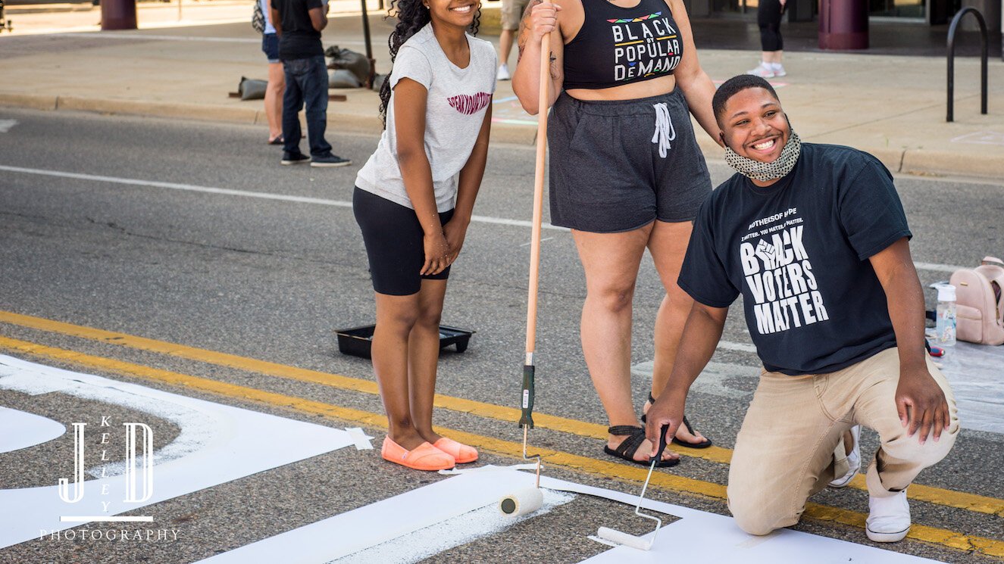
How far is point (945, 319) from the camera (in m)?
6.090
